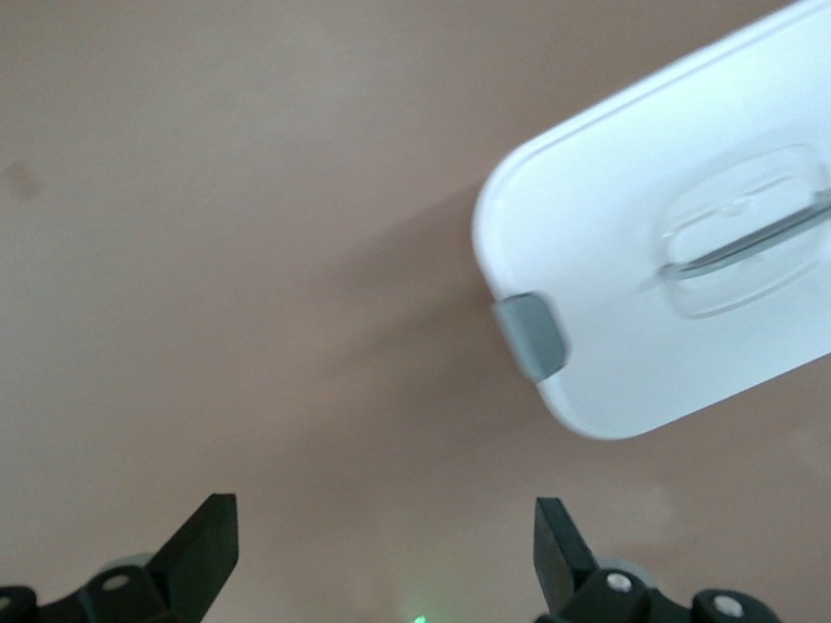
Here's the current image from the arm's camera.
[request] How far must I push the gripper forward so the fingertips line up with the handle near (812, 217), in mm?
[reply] About 182mm along the axis.
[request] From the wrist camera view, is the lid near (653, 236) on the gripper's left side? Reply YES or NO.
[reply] NO.
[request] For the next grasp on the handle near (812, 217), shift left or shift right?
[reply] Hmm, right.
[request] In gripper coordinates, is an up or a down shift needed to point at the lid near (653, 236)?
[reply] In the gripper frame, pointing straight at the lid near (653, 236) requires the gripper to move up.
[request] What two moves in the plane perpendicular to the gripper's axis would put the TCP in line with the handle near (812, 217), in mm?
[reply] The gripper should go 274mm to the right and 114mm up.
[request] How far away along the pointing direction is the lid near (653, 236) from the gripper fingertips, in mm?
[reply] 183mm along the approach axis.
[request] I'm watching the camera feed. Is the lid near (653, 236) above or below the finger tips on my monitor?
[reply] The lid near (653, 236) appears above the finger tips in the frame.
